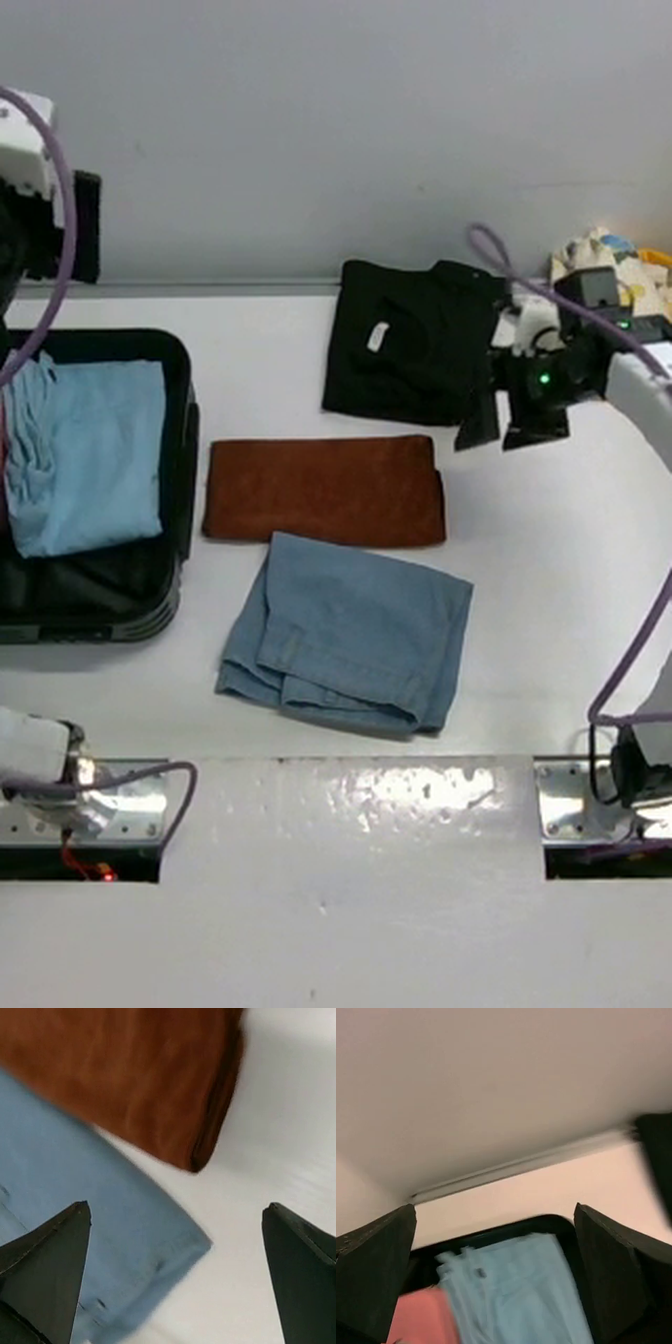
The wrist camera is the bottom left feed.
Tell me the along-axis distance from the gripper's tips to the rust towel at (x=87, y=1025). Use m. Roughly is fine. Answer in JSON.
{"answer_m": 0.18}
can u tell if the rust towel at (x=87, y=1025) is left or right of gripper
Answer in JSON.
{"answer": "left"}
